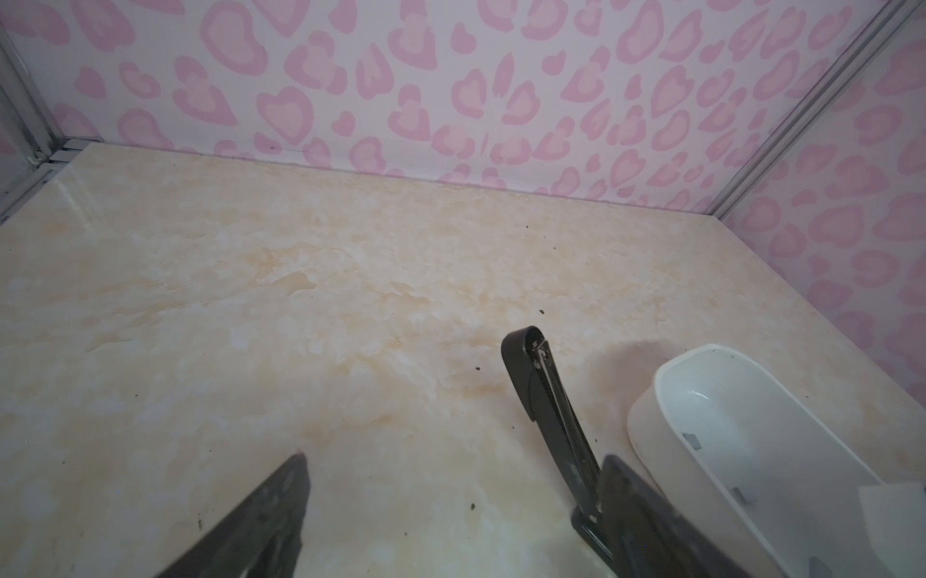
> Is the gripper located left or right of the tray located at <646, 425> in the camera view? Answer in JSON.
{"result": "left"}
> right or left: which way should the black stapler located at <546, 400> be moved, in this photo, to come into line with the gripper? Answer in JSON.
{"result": "left"}
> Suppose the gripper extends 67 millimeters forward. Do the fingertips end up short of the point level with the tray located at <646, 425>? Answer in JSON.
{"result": true}
